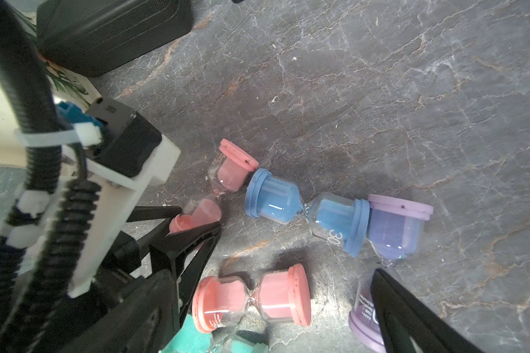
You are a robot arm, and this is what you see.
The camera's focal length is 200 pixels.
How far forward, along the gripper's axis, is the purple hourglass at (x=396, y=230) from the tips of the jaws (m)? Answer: 0.054 meters
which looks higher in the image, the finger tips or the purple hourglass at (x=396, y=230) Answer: the purple hourglass at (x=396, y=230)
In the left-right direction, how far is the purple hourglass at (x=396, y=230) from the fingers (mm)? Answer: right 90 millimeters
